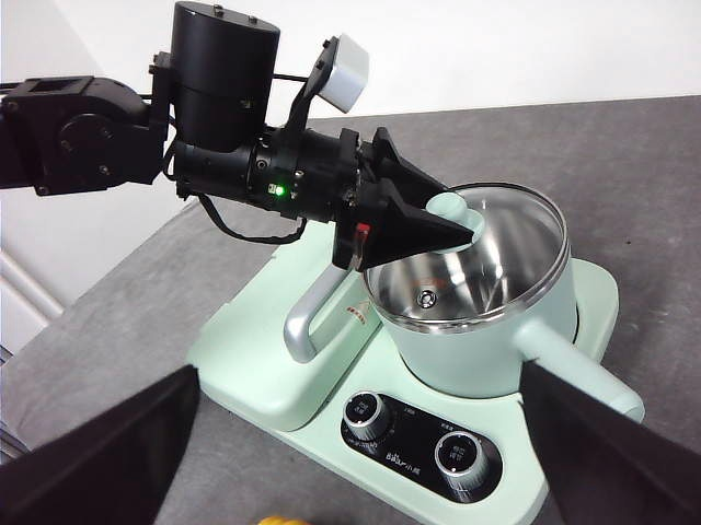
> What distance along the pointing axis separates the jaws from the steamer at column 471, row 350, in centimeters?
19.1 centimeters
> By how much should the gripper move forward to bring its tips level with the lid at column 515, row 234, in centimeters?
26.4 centimeters
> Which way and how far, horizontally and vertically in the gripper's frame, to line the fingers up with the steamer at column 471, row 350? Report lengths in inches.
3.0 inches right, 4.3 inches down
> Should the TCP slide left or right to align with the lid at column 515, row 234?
right
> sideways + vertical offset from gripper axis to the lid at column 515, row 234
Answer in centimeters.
12.2 centimeters right, 4.9 centimeters down
